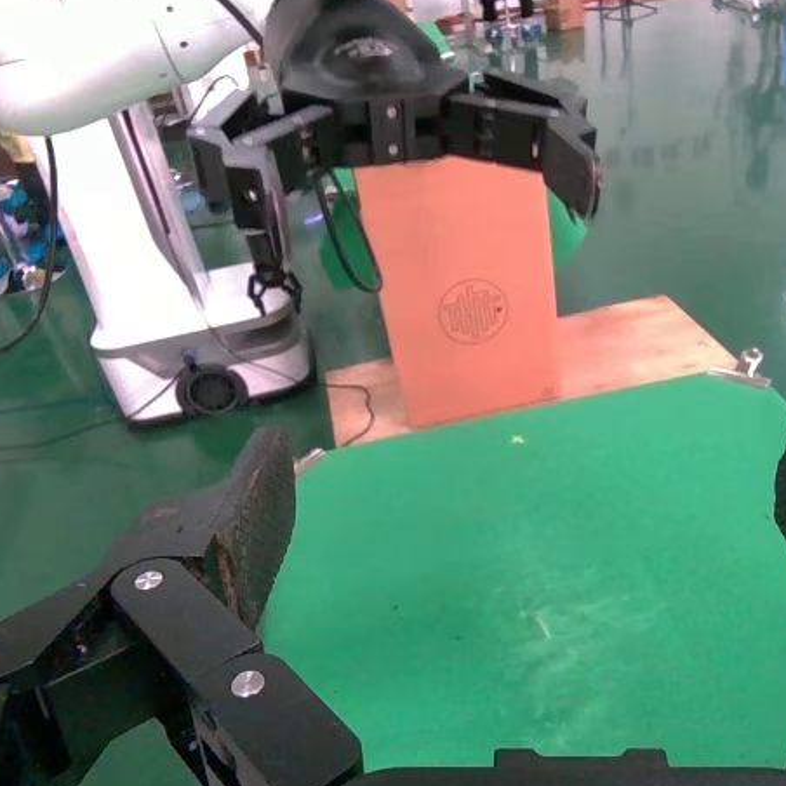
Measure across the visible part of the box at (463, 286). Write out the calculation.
Actual span ~ 37.6 cm
Endpoints: (382, 298), (552, 274)
Span in pixels = sqrt((552 - 382)**2 + (298 - 274)**2) = 172 px
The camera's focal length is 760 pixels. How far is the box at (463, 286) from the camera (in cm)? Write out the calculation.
Distance from the camera = focal length * actual span / span in pixels = 760 * 37.6 / 172 = 166.1 cm
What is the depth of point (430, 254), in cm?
161.5
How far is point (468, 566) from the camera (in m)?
0.71
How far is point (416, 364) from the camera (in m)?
1.76
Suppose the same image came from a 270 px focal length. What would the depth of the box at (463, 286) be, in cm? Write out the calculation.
Distance from the camera = focal length * actual span / span in pixels = 270 * 37.6 / 172 = 59.0 cm
